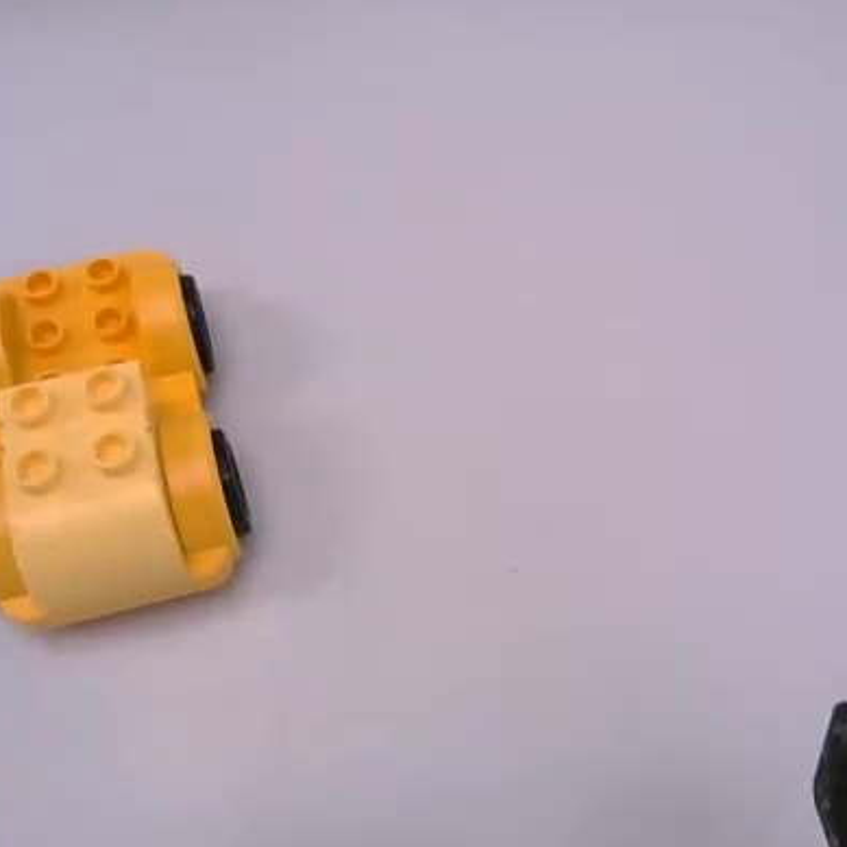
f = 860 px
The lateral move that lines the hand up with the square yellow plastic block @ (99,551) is 64 millimetres to the left.
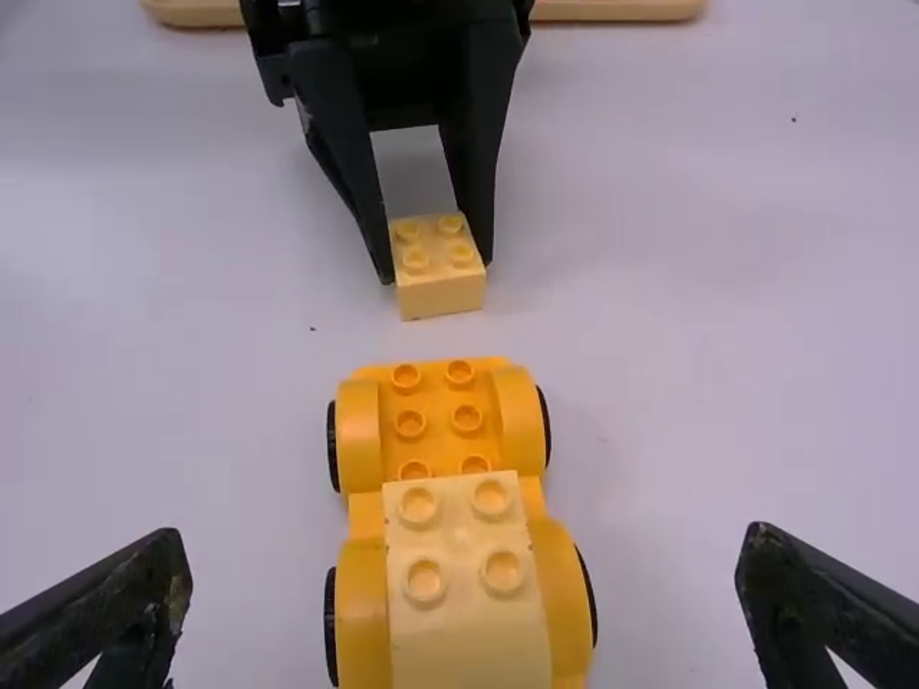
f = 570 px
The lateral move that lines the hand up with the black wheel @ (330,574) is 31 millimetres to the left.
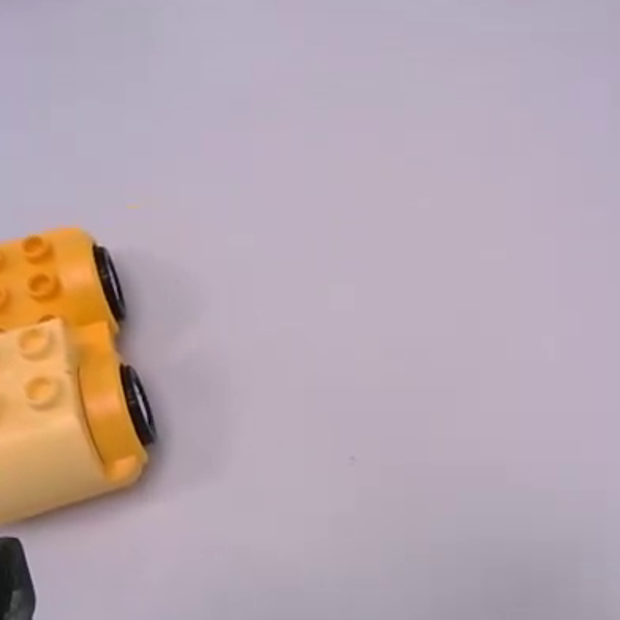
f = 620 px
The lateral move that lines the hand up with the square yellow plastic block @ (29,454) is 83 millimetres to the left.
